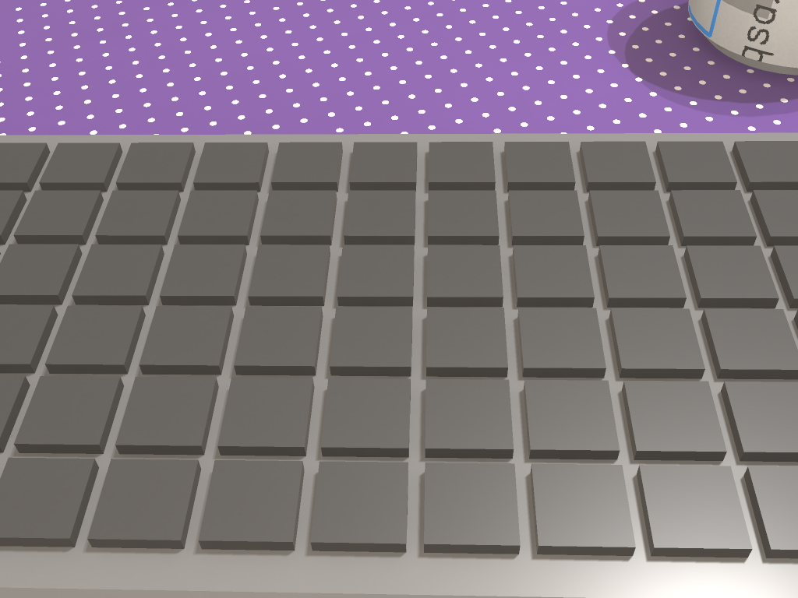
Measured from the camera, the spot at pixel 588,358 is 0.176 m away.
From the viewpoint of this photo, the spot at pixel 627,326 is 0.181 m away.
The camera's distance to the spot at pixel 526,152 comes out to 0.222 m.
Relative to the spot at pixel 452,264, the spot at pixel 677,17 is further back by 0.102 m.
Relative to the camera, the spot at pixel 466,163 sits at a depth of 0.219 m.
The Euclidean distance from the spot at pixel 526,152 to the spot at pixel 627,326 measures 0.060 m.
